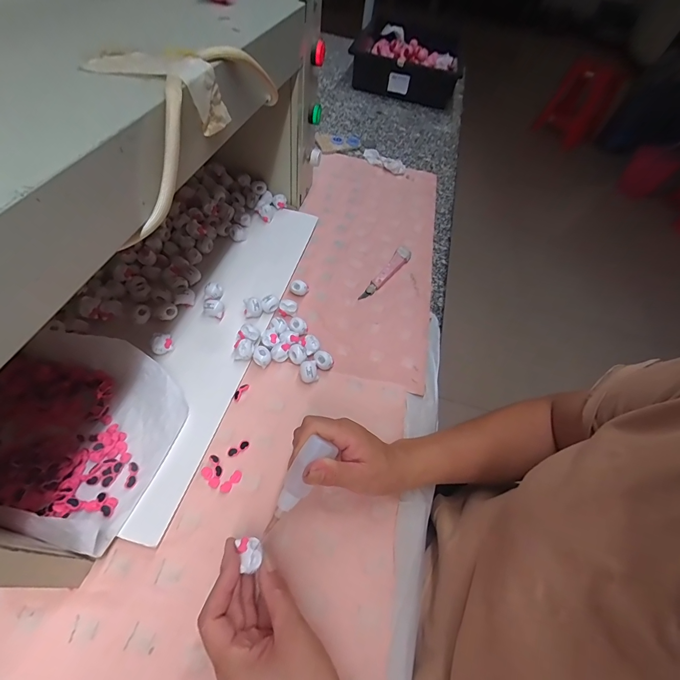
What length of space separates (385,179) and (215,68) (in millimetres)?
524

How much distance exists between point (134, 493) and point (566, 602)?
352mm

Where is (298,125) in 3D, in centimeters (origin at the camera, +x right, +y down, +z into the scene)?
(-6.4, -33.2, 53.4)

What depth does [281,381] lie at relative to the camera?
431 mm

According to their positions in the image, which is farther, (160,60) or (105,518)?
(105,518)

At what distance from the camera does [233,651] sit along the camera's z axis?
237 mm

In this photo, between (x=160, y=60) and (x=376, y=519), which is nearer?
(x=160, y=60)

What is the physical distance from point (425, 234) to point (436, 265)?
0.086m

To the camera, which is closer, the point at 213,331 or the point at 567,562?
the point at 567,562

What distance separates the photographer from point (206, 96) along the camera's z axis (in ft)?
0.922

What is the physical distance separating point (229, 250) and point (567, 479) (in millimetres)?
520

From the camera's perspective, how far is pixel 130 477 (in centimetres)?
32.8

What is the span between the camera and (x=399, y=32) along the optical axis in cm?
140.4

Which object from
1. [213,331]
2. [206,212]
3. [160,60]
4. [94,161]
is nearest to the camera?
[94,161]

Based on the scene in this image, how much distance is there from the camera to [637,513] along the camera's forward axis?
209 mm

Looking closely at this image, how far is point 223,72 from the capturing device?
295mm

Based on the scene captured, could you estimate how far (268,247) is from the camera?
22.90 inches

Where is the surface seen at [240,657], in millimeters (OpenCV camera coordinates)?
(-68, 216, 235)

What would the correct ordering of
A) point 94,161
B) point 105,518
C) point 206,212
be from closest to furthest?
point 94,161, point 105,518, point 206,212

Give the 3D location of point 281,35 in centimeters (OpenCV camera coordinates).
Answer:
(-8.2, -42.4, 48.1)

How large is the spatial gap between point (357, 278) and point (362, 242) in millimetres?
105

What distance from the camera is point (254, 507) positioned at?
34.6cm

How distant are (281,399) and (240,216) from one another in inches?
12.92
